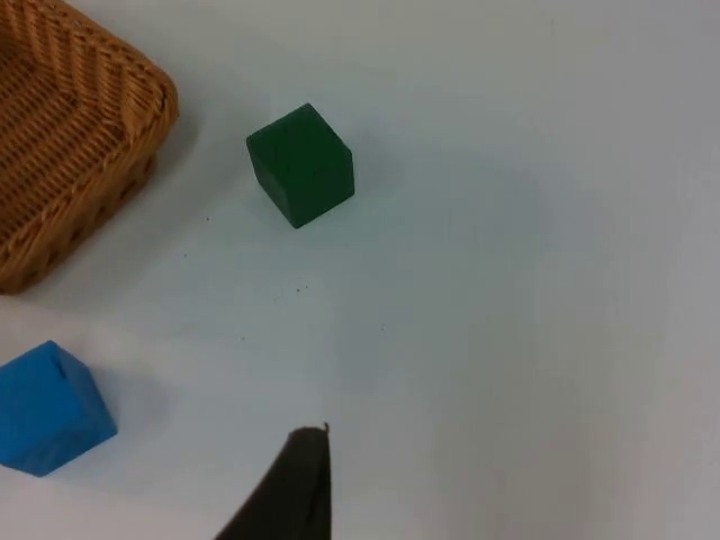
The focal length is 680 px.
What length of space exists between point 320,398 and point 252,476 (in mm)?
58

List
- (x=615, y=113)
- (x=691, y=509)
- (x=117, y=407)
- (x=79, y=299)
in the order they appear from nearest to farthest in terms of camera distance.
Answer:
(x=691, y=509)
(x=117, y=407)
(x=79, y=299)
(x=615, y=113)

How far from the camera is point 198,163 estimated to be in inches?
18.91

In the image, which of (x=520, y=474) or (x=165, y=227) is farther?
(x=165, y=227)

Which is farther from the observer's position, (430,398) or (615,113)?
(615,113)

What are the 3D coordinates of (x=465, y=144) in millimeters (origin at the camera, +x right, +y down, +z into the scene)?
(74, -101, 479)

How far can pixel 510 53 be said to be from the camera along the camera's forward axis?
0.51 metres

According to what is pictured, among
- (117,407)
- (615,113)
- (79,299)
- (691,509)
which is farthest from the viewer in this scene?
(615,113)

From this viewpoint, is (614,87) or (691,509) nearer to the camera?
(691,509)

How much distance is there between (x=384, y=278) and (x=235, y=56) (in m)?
0.22

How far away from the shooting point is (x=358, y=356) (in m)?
0.42

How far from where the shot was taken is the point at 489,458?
387mm

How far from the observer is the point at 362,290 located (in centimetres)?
43.4

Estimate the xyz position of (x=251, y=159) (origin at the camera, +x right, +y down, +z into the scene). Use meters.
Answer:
(-0.069, -0.083, 0.440)

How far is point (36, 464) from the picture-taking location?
371 millimetres

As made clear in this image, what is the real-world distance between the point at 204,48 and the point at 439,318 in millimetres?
280

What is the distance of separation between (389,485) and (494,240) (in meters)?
0.17

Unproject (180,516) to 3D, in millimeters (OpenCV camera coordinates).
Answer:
(-98, 125, 380)

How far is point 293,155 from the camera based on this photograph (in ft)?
1.38

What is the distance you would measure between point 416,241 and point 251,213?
11.3cm

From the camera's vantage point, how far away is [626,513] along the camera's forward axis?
0.37m

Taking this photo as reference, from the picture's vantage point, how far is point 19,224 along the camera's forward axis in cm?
45.4

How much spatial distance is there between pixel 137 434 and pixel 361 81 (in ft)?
0.95
